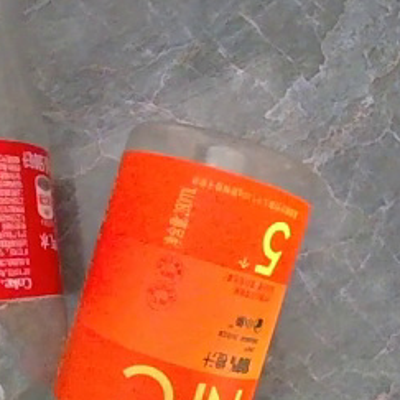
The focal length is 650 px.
**Between pixel [157, 223] and the orange NFC bottle located at [185, 317], how far is it?**
About 2.6 centimeters

**Distance of pixel [81, 27] from the lens?**
About 23.9 centimeters

**what is distance between pixel [252, 357] and pixel [181, 173]**
About 5.4 centimeters

**Depth to the orange NFC bottle located at [185, 317], please.**
About 16.7 centimeters

**camera to pixel [21, 239] distance pls**
About 17.7 centimeters

**What's the distance from my viewpoint to pixel [56, 283]?**
About 18.9 centimeters

